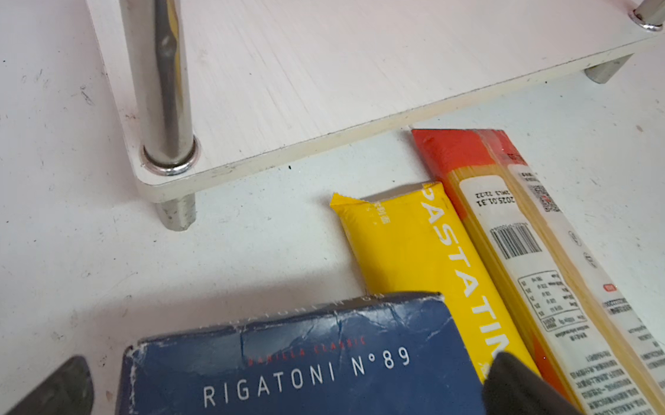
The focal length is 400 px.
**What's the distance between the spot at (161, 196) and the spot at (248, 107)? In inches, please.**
about 2.8 inches

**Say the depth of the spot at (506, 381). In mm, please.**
about 97 millimeters

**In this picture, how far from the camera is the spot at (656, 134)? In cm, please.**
about 42.5 centimeters

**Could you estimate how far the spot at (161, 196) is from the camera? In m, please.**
about 0.197 meters

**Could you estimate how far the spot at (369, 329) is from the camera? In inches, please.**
about 7.2 inches

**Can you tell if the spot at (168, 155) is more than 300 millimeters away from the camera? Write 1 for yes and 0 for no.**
0

